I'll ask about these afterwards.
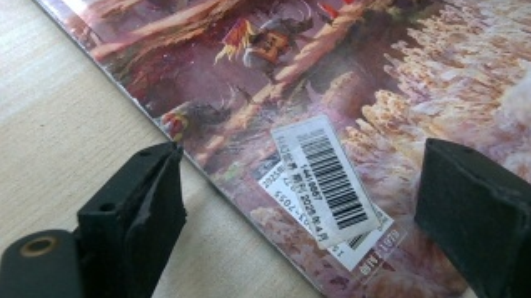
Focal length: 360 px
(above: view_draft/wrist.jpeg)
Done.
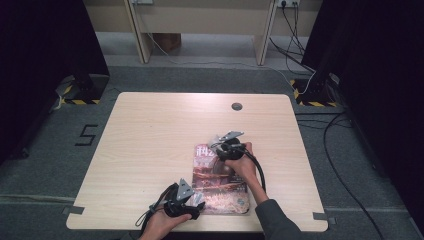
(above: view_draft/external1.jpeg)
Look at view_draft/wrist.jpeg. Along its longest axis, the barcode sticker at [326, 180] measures 4 cm.
